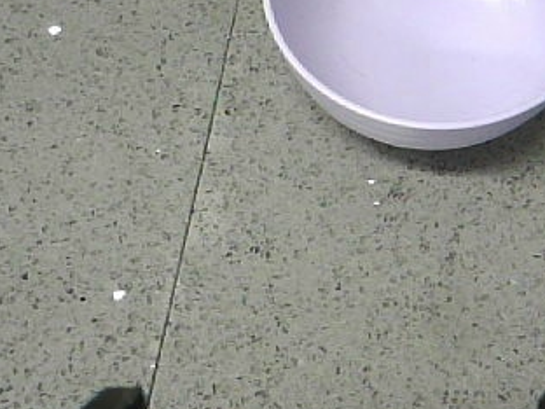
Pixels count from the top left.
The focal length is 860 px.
Pixel (542,381) — depth, in cm? Digits only.
31.9
Pixel (453,208) — depth, in cm? Digits only.
35.0
Pixel (149,208) — depth, in cm? Digits only.
36.4
